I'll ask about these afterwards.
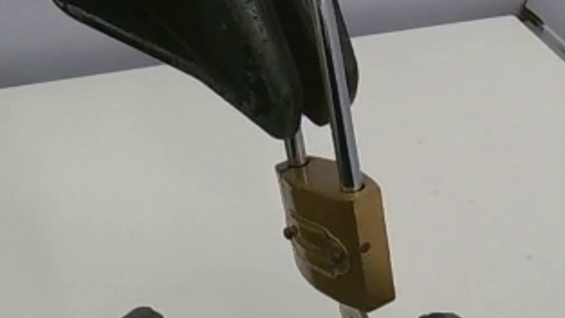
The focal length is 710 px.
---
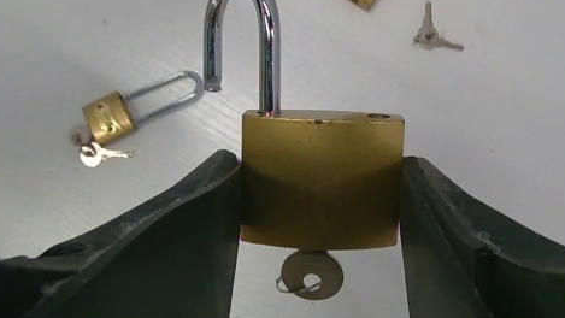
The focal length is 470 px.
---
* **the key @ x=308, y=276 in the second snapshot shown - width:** 2 cm
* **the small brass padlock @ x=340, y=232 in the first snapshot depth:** 14 cm
